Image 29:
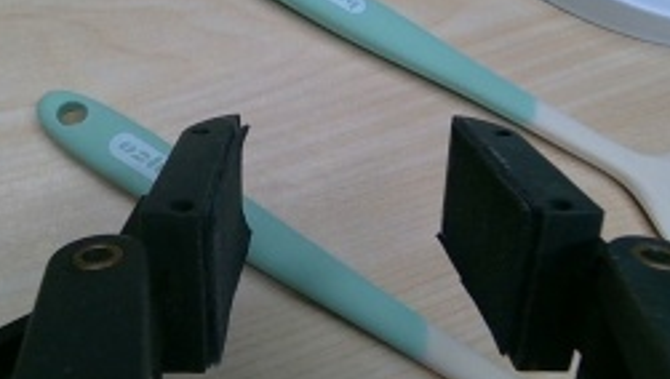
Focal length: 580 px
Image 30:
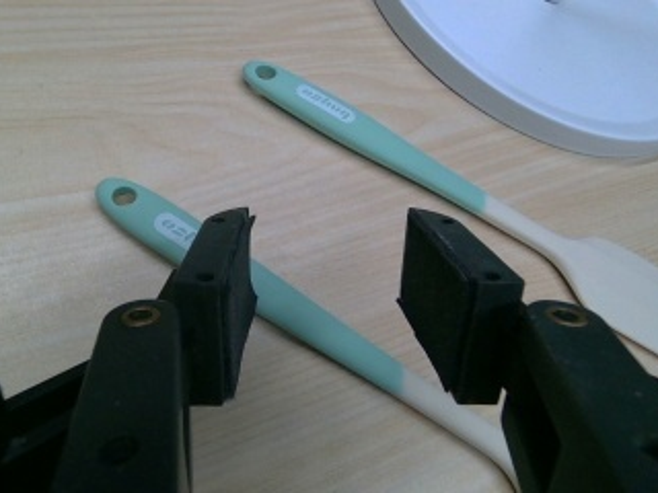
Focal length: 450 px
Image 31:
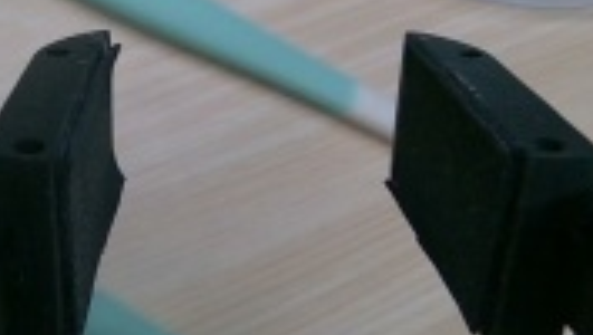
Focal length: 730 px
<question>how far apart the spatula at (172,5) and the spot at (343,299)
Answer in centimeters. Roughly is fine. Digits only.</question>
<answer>8</answer>
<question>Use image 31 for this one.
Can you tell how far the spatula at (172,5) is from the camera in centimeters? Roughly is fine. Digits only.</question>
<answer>18</answer>
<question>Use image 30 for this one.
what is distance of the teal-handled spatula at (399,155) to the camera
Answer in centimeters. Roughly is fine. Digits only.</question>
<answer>17</answer>
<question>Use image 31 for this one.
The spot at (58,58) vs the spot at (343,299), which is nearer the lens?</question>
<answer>spot at (58,58)</answer>
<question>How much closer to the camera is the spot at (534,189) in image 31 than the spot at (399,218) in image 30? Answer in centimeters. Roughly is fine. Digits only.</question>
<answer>8</answer>
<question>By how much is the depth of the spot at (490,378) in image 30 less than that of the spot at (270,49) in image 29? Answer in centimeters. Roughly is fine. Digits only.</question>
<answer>8</answer>
